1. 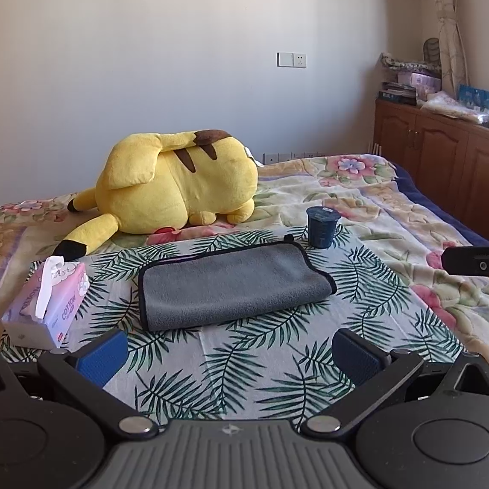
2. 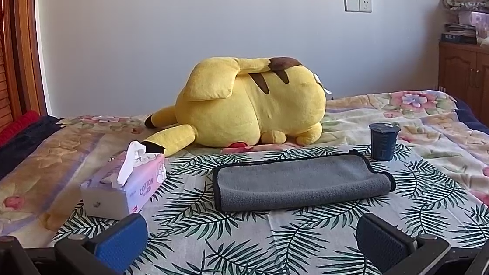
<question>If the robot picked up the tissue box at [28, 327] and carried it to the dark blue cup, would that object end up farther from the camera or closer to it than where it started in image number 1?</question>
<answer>farther</answer>
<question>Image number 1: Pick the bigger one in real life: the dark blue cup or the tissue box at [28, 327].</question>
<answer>the tissue box</answer>
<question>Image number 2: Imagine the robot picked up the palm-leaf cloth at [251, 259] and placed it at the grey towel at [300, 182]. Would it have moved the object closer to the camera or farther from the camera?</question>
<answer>farther</answer>
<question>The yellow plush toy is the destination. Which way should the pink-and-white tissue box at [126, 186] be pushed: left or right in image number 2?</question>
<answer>right</answer>
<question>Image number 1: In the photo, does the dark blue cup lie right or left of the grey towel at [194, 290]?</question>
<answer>right</answer>
